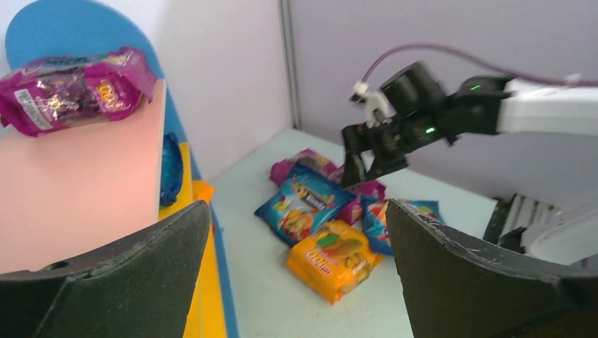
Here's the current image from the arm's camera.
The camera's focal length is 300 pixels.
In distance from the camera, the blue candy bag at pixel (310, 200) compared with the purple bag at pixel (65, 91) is farther.
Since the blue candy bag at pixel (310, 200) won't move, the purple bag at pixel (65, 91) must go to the right in the image to meet it.
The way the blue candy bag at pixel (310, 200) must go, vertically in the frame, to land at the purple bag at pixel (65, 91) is up.
